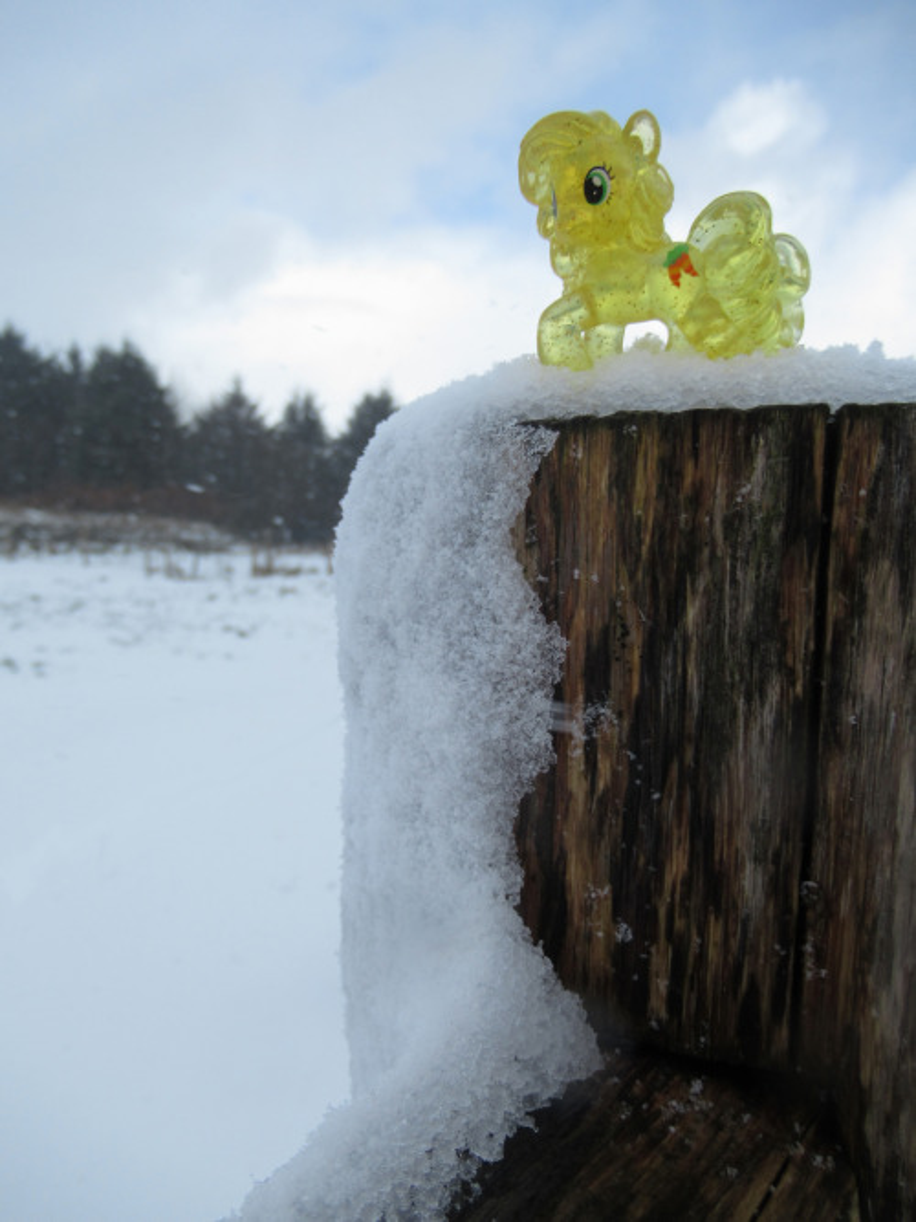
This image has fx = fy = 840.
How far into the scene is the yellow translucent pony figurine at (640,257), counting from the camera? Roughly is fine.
13cm
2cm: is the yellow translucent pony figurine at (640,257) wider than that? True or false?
True
